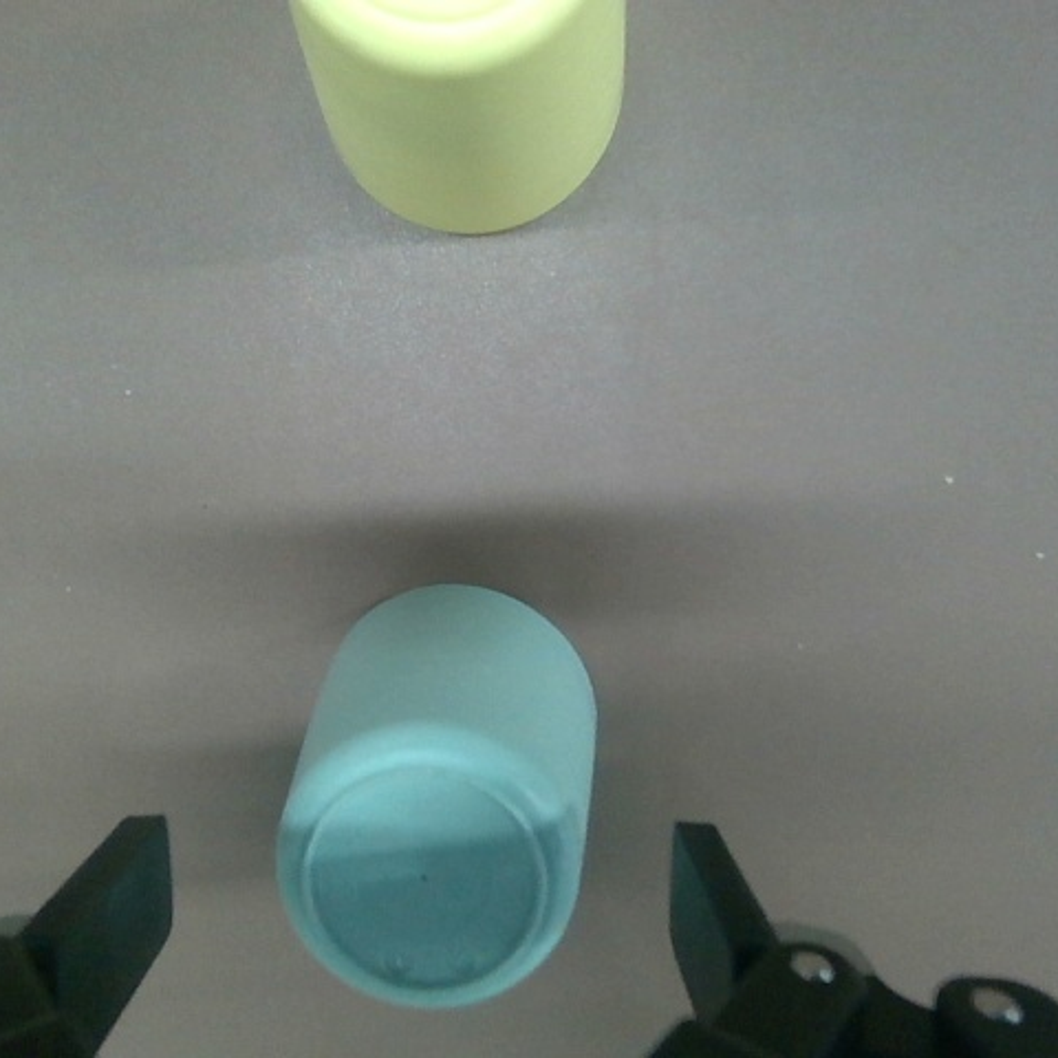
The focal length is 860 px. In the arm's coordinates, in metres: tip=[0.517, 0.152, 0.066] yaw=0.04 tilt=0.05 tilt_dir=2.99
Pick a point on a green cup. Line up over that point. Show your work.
Green cup: pixel (439, 816)
Where the gripper would land: (429, 842)
Gap right in the image ≈ 0.003 m
Gap up in the image ≈ 0.012 m
Image right, in the arm's axes = (cos(yaw), sin(yaw)) = (cos(0.04), sin(0.04)) = (0.999, 0.040)
Image up, in the arm's axes = (-sin(yaw), cos(yaw)) = (-0.040, 0.999)
Move = gap right * image right + gap up * image up = 0.003 * (0.999, 0.040) + 0.012 * (-0.040, 0.999) = (0.003, 0.012) m
New position = tip + move = (0.517, 0.152) + (0.003, 0.012) = (0.520, 0.164) m
Length of the move = sqrt(0.003^2 + 0.012^2) = 0.012 m
Already lined up (within 0.02 m)? 0.012 < 0.02, so yes
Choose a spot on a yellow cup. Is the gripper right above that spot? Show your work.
Yellow cup: pixel (457, 98)
Where the gripper would land: (429, 842)
Gap right in the image ≈ 0.007 m
Gap up in the image ≈ 0.136 m
Image right, in the arm's axes = (cos(yaw), sin(yaw)) = (cos(0.04), sin(0.04)) = (0.999, 0.040)
Image up, in the arm's axes = (-sin(yaw), cos(yaw)) = (-0.040, 0.999)
Move = gap right * image right + gap up * image up = 0.007 * (0.999, 0.040) + 0.136 * (-0.040, 0.999) = (0.002, 0.136) m
New position = tip + move = (0.517, 0.152) + (0.002, 0.136) = (0.519, 0.288) m
Length of the move = sqrt(0.002^2 + 0.136^2) = 0.136 m
Lined up (within 0.02 m)? 0.136 >= 0.02, so no
